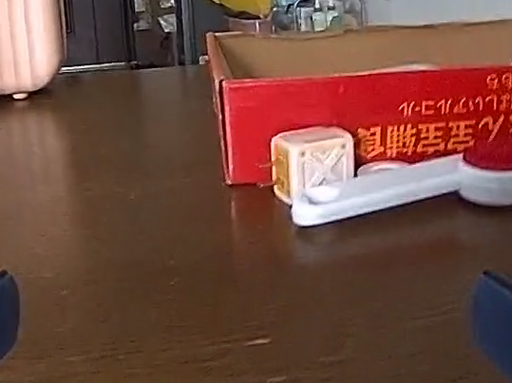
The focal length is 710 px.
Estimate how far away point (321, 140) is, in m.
0.42
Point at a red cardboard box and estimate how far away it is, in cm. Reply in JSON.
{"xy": [433, 108], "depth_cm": 45.7}
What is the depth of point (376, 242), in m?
0.36
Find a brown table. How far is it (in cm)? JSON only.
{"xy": [110, 189], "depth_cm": 46.8}
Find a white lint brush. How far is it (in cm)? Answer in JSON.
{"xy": [462, 179], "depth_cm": 40.3}
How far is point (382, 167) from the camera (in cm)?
45.4
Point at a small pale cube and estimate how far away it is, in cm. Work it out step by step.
Pixel: (314, 167)
Endpoints: (271, 169), (354, 159)
Apparent size = sqrt((354 - 271)^2 + (169 - 159)^2) = 84 px
Physical size ≈ 5.1 cm
Depth = focal length * physical size / apparent size = 710 * 5.1 / 84 = 43.1 cm
